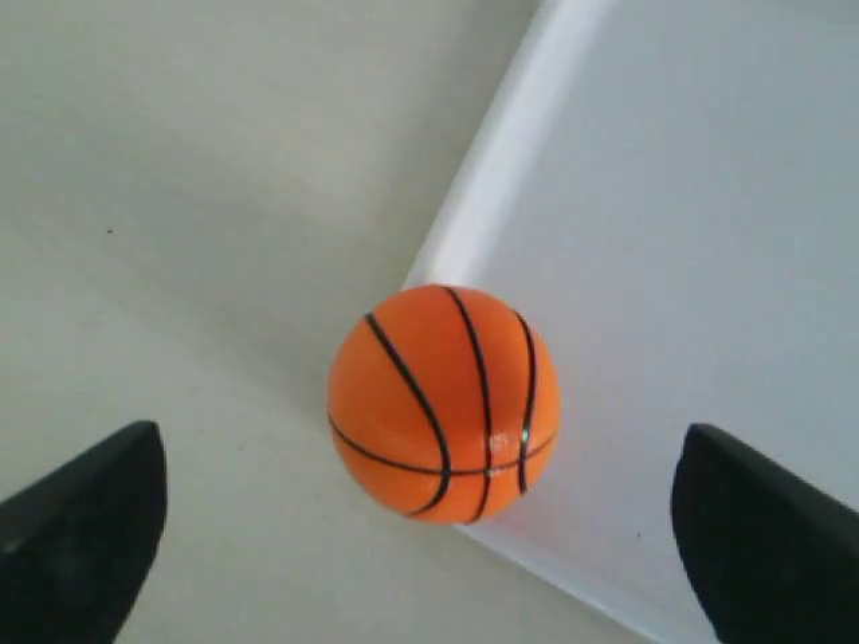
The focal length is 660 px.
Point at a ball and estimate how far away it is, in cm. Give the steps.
Location: (443, 404)
Opposite edges: (440, 523), (448, 286)
Span in the image = √((448 - 440)² + (523 - 286)²) = 237 px
Actual span ≈ 5.5 cm
Depth = focal length × actual span / span in the image = 660 × 5.5 / 237 = 15.3 cm
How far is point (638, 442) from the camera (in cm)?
18.7
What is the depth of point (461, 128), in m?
0.221
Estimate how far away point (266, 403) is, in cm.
21.5
